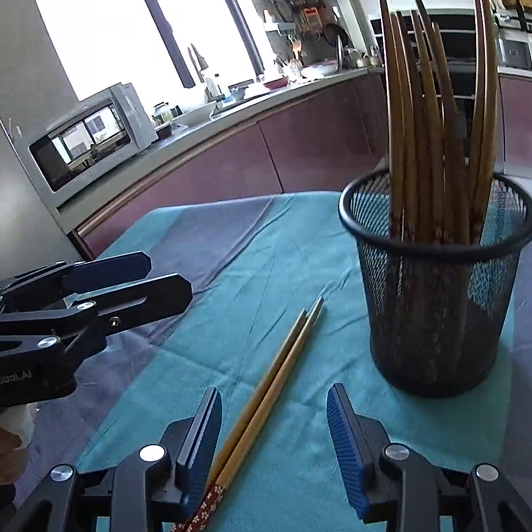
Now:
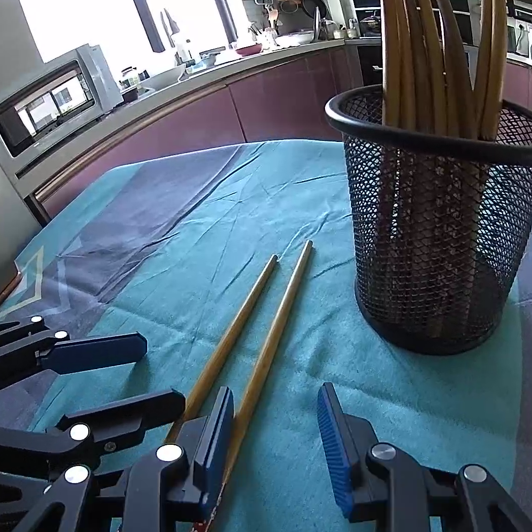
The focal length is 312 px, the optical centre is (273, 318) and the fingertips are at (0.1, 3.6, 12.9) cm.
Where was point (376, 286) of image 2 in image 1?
[385, 340]
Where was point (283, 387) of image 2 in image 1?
[307, 423]
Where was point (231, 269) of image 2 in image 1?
[267, 321]
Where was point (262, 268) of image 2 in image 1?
[294, 322]
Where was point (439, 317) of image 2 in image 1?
[434, 367]
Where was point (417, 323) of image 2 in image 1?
[417, 372]
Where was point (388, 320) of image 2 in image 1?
[394, 369]
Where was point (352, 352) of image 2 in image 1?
[364, 395]
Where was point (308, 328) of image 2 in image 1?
[329, 375]
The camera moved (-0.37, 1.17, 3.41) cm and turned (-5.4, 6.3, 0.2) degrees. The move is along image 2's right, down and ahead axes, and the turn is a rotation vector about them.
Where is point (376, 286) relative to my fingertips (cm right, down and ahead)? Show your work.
Same point in image 1: (385, 340)
Lens distortion: small
Corrected for the turn = (385, 340) rotated by (5.4, -6.3, -0.2) degrees = (347, 310)
Parallax in x = 347 − 376 = -29 px
Pixels from centre = 347 − 273 = 74 px
Depth = (focal length × move right − pixels from centre × move ahead) ÷ parallax = (312 × (-0.37) − 74 × 3.41) ÷ (-29) = (-115.44 − 252.34) ÷ (-29) = -367.78 ÷ (-29) = 12.7 cm
Right of the camera ≈ 4.4 cm
Down from the camera ≈ -1.4 cm
From the fingertips = (right, down, depth) − fingertips = (4.4, -1.4, 12.7) − (0.1, 3.6, 12.9) = (4.3, -5.0, -0.2) cm
If I closed now, would that point be between the fingertips? no
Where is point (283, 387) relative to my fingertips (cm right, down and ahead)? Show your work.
Same point in image 1: (307, 423)
Lens distortion: too large to triangulate
Depth ≈ 13.3 cm
Right of the camera = (x − centre x) × depth ÷ focal length = (283 − 273) × 13.3 ÷ 312 = 0.4 cm
Down from the camera = (y − centre y) × depth ÷ focal length = (387 − 318) × 13.3 ÷ 312 = 2.9 cm
From the fingertips = (right, down, depth) − fingertips = (0.4, 2.9, 13.3) − (0.1, 3.6, 12.9) = (0.3, -0.7, 0.4) cm
If I closed now, would that point be between the fingertips? maybe
